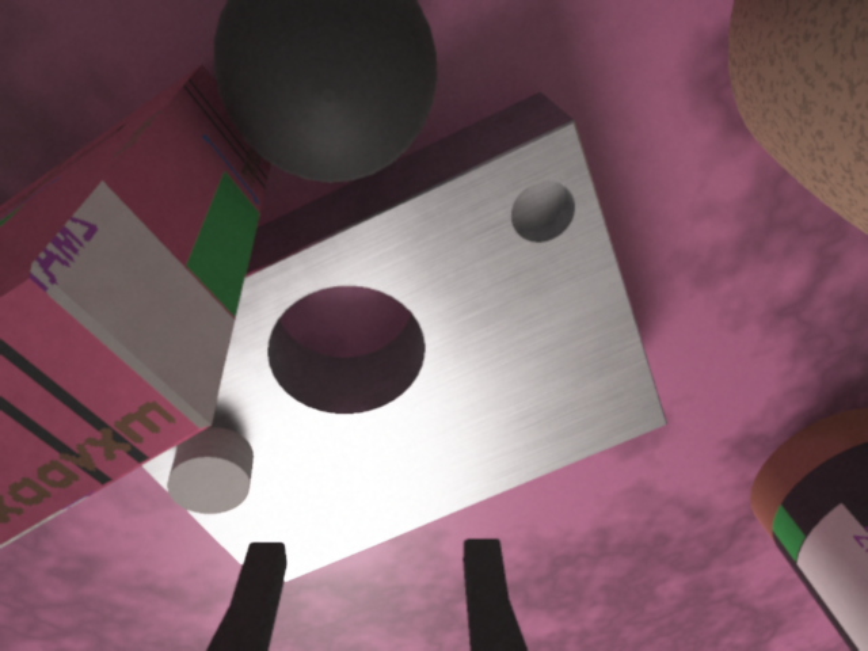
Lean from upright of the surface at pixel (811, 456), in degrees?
0

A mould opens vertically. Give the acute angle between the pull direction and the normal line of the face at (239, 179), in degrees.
90

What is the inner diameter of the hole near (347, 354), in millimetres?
38

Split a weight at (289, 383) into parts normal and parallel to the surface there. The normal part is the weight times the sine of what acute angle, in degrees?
0

